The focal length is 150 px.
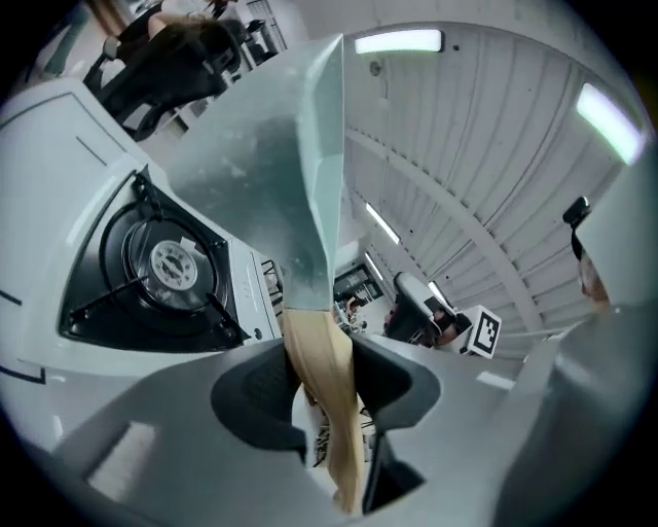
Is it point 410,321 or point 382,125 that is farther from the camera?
point 382,125

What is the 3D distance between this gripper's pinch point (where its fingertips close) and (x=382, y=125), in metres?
3.27

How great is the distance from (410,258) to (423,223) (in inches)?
50.14

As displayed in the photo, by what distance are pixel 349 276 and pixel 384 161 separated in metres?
4.14

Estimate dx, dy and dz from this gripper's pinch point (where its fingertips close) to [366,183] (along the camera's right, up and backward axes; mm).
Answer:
(1073, 2215, -3863)

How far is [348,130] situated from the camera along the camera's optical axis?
3026 millimetres

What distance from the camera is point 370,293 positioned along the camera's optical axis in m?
5.58

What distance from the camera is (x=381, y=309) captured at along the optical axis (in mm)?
5272

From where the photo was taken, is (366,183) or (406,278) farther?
(366,183)

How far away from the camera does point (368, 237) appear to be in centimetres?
564.7

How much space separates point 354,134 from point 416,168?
6.021 ft

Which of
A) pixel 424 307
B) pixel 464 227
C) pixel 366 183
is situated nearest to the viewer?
pixel 424 307

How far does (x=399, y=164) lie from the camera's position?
2.22m

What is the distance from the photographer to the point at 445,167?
5.134ft

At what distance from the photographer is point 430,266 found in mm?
3036

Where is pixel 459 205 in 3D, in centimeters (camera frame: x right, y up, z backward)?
(177.1, 75.7, -165.3)

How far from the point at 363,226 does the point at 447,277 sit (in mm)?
3485

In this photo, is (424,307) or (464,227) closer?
(424,307)

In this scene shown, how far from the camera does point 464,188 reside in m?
1.48

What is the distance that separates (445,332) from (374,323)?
5575 millimetres

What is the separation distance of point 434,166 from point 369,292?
4606 millimetres

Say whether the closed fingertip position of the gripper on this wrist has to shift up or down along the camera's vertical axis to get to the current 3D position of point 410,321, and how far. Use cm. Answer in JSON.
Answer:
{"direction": "down", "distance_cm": 3.9}

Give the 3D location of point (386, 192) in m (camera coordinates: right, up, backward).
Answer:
(1.365, 1.602, -3.323)

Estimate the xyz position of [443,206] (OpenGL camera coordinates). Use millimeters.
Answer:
(1621, 771, -1804)

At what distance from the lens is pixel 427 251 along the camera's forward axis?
2942 millimetres

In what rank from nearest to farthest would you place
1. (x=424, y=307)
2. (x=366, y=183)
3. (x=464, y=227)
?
1. (x=424, y=307)
2. (x=464, y=227)
3. (x=366, y=183)
